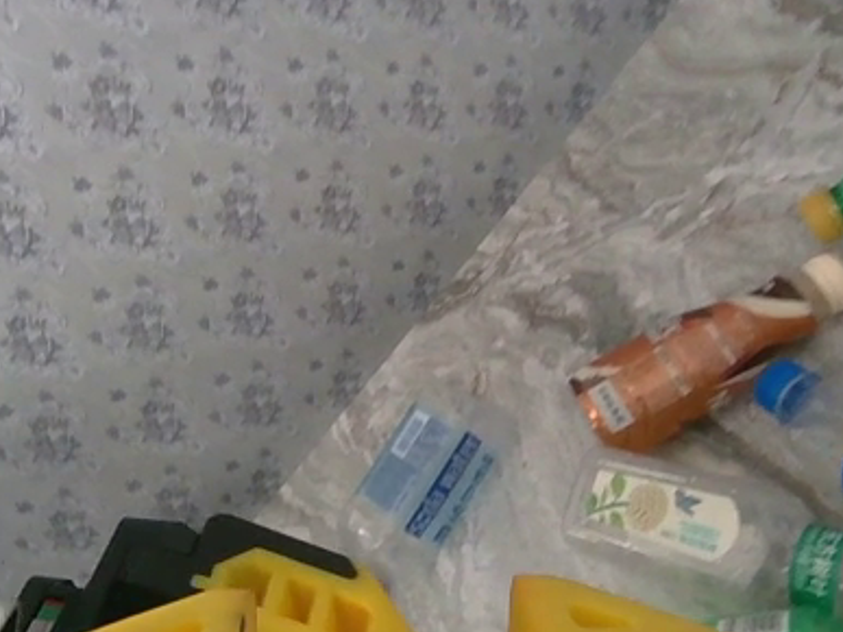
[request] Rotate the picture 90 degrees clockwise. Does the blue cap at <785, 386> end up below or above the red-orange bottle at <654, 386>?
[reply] below
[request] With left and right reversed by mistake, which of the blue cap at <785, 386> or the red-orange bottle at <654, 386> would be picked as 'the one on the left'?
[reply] the blue cap
